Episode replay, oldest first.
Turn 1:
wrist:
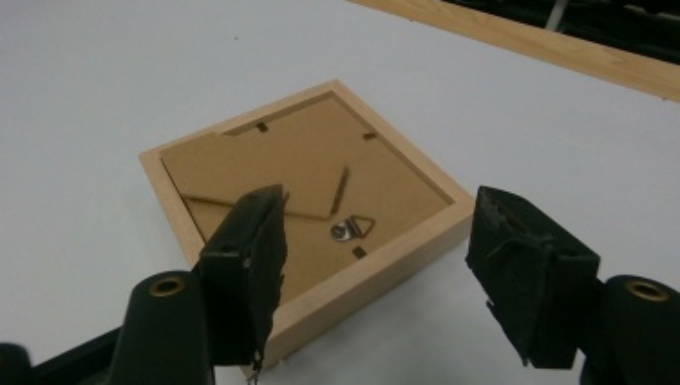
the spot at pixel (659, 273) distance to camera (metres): 0.188
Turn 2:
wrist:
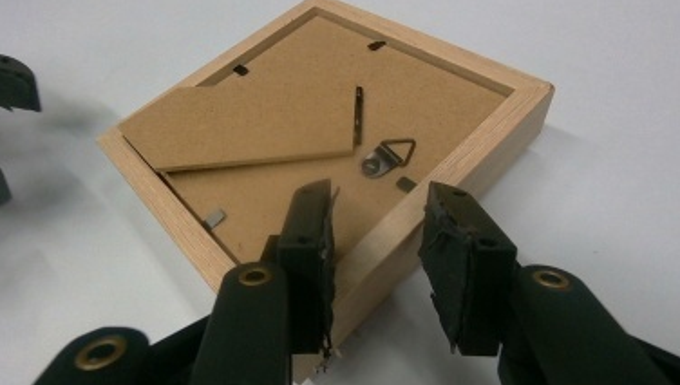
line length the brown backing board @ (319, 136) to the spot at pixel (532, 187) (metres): 0.080
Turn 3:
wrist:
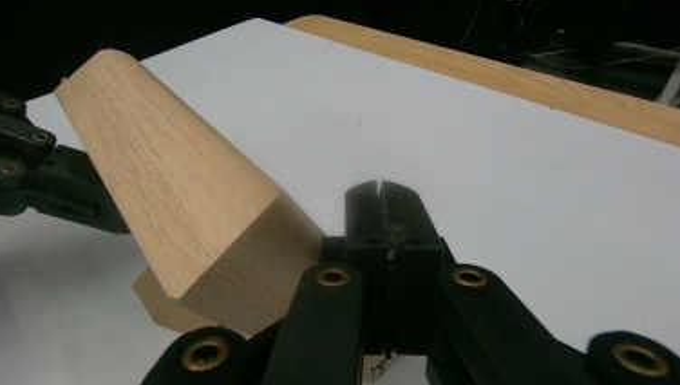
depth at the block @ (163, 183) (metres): 0.089
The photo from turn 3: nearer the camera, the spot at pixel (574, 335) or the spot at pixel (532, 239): spot at pixel (574, 335)
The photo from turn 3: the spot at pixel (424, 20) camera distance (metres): 1.397
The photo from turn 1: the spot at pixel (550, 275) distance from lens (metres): 0.069
